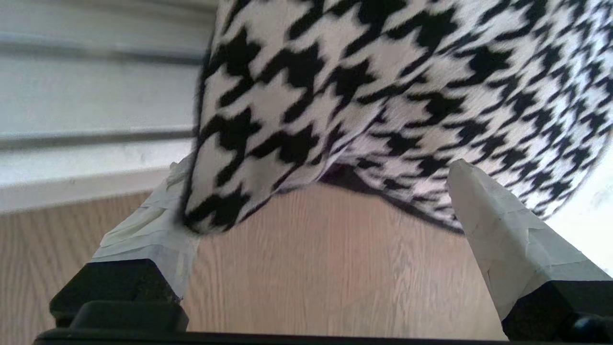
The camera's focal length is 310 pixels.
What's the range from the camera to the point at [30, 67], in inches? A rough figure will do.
6 in
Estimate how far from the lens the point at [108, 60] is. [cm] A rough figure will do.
16 cm
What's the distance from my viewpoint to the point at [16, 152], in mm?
146 mm
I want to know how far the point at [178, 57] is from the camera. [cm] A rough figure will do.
18 cm
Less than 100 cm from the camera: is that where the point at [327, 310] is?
yes
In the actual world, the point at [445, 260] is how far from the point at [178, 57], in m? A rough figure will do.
0.58 m
